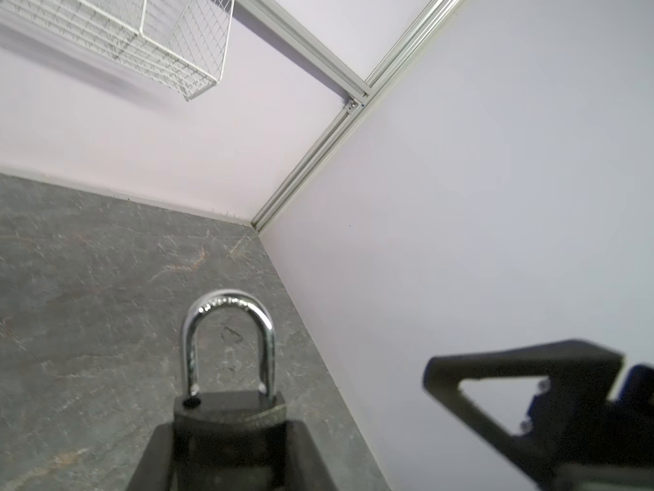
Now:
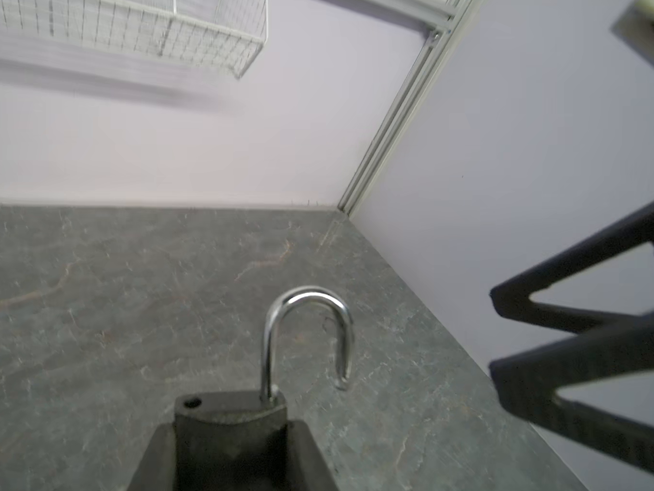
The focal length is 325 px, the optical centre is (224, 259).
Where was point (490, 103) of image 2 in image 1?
[379, 174]
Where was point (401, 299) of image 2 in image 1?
[287, 317]
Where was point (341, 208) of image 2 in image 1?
[254, 224]
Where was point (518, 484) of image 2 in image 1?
[341, 473]
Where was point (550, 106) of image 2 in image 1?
[415, 191]
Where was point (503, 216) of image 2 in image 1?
[371, 266]
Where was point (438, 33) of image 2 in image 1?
[355, 104]
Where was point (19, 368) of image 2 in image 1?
out of view
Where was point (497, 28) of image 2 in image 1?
[395, 117]
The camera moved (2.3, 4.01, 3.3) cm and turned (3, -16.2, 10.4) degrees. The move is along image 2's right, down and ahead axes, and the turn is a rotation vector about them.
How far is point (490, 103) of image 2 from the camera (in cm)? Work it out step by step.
Match in image 1: (379, 174)
Lens distortion: small, but non-square pixels can throw off triangulation
Depth ≈ 56.0 cm
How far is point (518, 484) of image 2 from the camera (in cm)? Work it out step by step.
Match in image 1: (341, 473)
Lens distortion: small, but non-square pixels can throw off triangulation
Depth ≈ 40.6 cm
